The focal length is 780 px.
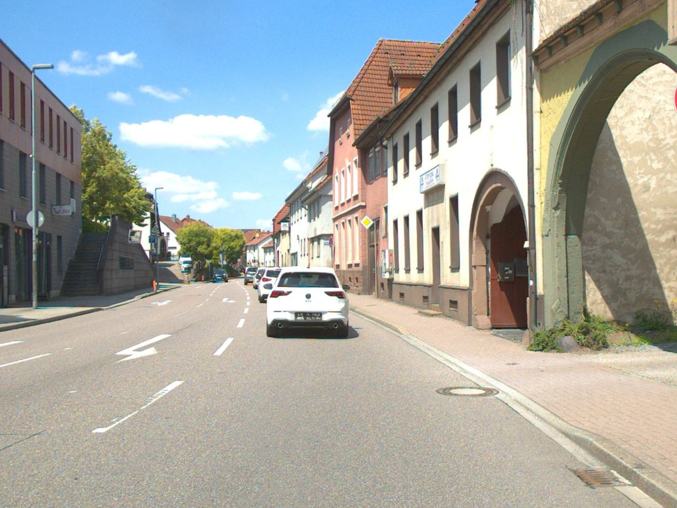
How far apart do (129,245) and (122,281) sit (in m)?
4.03

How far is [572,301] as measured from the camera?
12952 mm

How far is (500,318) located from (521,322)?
508 mm

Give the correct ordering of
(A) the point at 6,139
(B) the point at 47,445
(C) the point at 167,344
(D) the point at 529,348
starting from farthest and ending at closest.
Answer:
(A) the point at 6,139, (C) the point at 167,344, (D) the point at 529,348, (B) the point at 47,445

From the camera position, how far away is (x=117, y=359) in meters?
12.7

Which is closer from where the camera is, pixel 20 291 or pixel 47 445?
pixel 47 445

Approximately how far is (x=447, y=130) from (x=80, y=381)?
12.5m

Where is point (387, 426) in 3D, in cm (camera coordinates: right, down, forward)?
(47, 155, 734)

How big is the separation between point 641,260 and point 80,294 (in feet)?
106

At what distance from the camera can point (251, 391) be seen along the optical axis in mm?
9327

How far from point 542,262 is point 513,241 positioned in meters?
4.51

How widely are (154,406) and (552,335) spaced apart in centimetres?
715

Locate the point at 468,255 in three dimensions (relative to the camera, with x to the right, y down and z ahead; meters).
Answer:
(3.07, 0.02, 18.26)

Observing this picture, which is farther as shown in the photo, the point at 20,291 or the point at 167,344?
the point at 20,291

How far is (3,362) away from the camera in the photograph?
13.1 meters

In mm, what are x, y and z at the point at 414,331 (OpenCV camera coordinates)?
(1713, 1664, 17415)

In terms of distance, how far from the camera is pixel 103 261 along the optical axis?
136 ft

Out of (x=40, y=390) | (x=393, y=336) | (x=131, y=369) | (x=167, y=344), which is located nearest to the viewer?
(x=40, y=390)

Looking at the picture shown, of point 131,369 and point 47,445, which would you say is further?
point 131,369

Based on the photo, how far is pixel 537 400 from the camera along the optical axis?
8.60 m

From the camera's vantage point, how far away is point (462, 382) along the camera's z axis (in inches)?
394

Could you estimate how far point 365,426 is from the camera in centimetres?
732

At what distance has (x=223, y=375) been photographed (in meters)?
10.7
